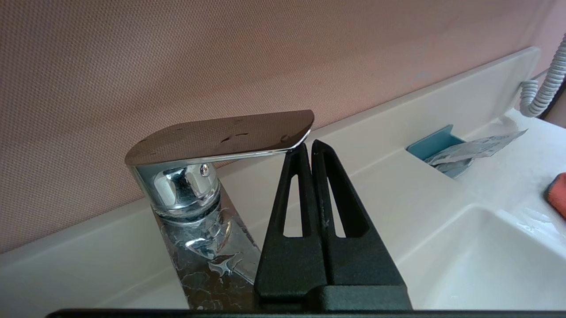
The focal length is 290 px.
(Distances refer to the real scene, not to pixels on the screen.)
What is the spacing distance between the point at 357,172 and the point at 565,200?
27.4 cm

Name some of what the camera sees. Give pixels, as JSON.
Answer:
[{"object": "chrome tap handle", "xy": [221, 134]}]

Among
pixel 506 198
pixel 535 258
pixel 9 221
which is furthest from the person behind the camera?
pixel 506 198

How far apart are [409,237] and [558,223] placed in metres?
0.225

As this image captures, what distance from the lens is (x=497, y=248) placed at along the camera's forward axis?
336mm

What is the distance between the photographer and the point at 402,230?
330 mm

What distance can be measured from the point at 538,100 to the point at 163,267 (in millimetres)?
627

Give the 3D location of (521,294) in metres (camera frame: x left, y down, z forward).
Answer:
(-0.259, 0.143, 0.309)

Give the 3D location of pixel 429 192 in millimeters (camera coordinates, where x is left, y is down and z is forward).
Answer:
(-191, 38, 372)

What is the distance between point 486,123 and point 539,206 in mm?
213

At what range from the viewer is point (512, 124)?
22.54 inches

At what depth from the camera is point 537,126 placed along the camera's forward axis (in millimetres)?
559

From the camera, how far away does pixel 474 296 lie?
32.4cm

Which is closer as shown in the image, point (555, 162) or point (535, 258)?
point (535, 258)

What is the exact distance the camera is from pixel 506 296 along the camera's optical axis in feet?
1.025

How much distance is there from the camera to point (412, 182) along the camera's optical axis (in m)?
0.389

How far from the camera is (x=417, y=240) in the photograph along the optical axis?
0.320 meters
